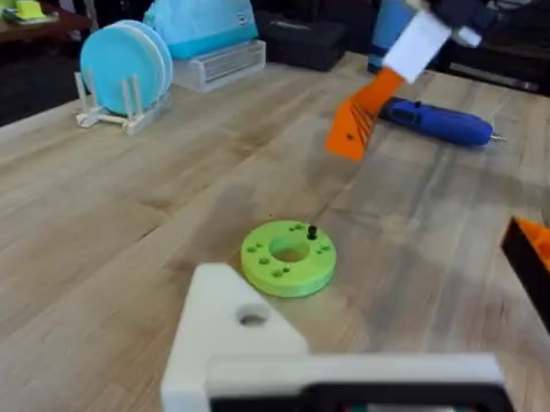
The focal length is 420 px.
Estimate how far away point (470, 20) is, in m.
0.325
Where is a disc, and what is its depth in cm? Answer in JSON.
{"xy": [288, 257], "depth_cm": 40.7}
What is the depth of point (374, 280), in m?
0.398
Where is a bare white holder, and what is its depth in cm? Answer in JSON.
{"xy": [137, 119], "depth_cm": 58.6}
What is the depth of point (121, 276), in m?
0.372
